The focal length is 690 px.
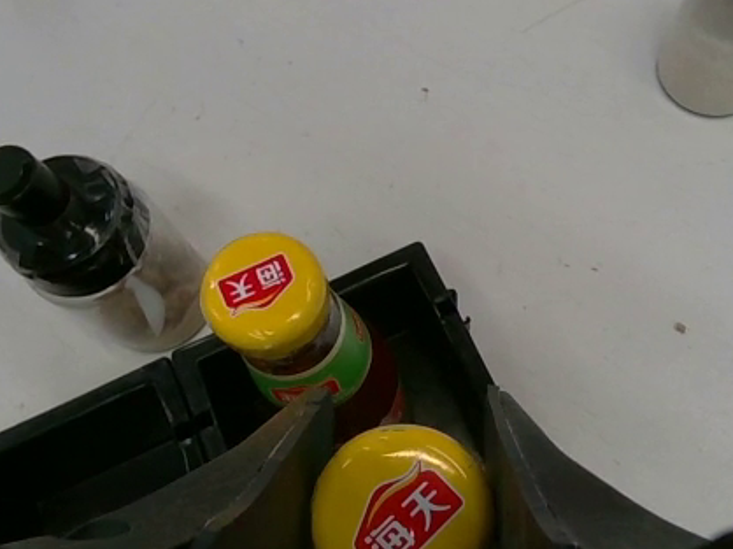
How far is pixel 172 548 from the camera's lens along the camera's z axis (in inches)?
2.56

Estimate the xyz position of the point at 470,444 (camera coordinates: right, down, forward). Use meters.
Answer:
(0.053, 0.087, 0.344)

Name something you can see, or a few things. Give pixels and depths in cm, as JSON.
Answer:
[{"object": "yellow-capped bottle", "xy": [402, 520], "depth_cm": 11.3}, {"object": "tray", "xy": [88, 427], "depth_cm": 31.1}]

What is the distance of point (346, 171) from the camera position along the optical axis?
0.418 meters

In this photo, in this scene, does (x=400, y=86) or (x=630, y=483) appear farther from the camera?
(x=400, y=86)

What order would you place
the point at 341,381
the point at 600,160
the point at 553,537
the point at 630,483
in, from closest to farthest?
the point at 553,537
the point at 341,381
the point at 630,483
the point at 600,160

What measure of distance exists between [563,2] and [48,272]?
0.345 meters

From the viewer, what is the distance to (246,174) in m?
0.426

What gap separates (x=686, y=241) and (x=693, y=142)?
6.5 centimetres

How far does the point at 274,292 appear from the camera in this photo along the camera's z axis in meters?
0.182

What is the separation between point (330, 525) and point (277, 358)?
8.1 cm

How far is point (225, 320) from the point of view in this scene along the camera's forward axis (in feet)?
0.596

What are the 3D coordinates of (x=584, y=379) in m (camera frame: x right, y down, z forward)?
(0.115, 0.055, 0.350)

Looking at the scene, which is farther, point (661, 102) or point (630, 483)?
point (661, 102)

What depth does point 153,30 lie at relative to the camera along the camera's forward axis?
1.566 ft

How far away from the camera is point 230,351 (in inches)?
11.93

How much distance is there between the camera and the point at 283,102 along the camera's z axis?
0.442 meters

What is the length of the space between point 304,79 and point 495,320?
19.8 cm
